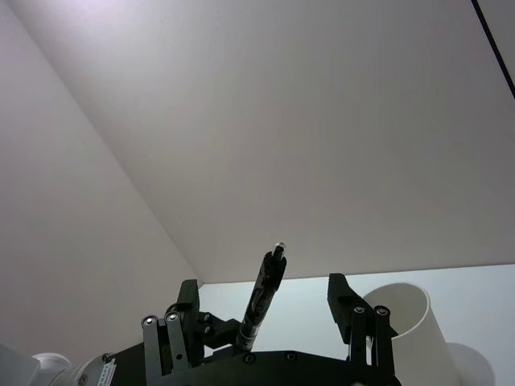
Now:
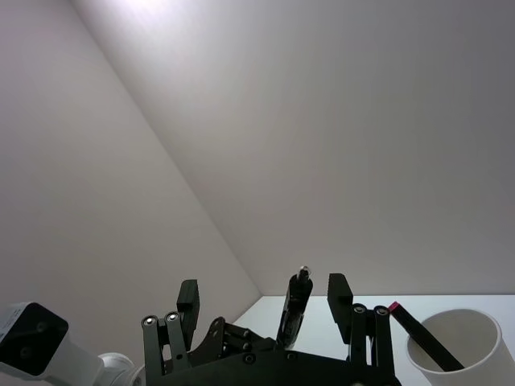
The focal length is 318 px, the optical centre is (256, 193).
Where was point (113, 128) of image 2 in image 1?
[35, 104]
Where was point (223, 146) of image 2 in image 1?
[165, 130]
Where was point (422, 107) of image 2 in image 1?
[365, 98]
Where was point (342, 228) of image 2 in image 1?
[286, 214]
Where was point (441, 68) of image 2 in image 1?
[383, 62]
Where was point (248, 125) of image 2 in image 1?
[193, 108]
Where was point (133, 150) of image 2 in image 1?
[62, 131]
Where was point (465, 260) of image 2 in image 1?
[396, 241]
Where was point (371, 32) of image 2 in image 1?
[321, 21]
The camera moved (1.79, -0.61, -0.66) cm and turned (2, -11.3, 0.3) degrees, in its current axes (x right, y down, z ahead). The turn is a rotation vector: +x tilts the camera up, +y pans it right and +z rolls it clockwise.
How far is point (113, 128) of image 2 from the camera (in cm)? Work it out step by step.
In image 1: (35, 104)
Lens distortion: small
Without the rotation = (35, 104) rotated by (-2, 11.3, -0.3) degrees = (119, 125)
Disparity in x = 119 - 113 = 6 px, too small to triangulate
Estimated depth ≈ 86.4 cm
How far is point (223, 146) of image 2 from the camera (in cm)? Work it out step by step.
In image 1: (165, 130)
Lens distortion: small
Without the rotation = (165, 130) rotated by (-2, 11.3, -0.3) degrees = (230, 144)
Disparity in x = 230 - 223 = 7 px, too small to triangulate
Estimated depth ≈ 78.6 cm
